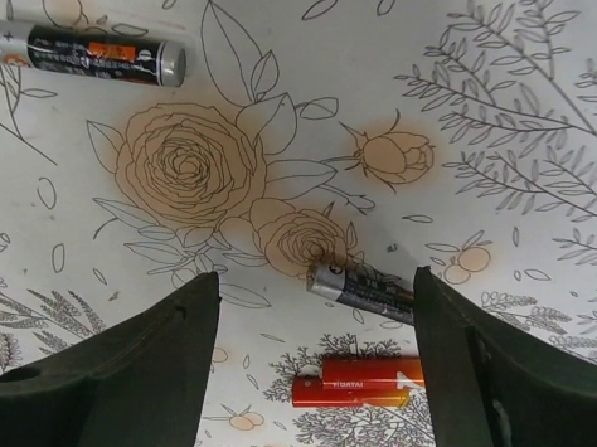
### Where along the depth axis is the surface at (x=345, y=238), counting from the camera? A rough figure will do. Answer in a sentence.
Looking through the camera, the surface at (x=345, y=238) is about 15cm away.

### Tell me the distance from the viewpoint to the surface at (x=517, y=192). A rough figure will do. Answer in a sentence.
The surface at (x=517, y=192) is at a depth of 14cm.

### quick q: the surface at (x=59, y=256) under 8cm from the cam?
no

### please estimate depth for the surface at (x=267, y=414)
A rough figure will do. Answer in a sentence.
The z-distance from the camera to the surface at (x=267, y=414) is 20cm.

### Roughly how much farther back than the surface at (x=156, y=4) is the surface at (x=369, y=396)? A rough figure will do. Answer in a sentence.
Behind the surface at (x=156, y=4), at a greater camera distance, sits the surface at (x=369, y=396), by 7cm.

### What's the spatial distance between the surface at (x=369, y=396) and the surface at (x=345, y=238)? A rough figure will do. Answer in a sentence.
The estimated distance from the surface at (x=345, y=238) to the surface at (x=369, y=396) is 7cm.

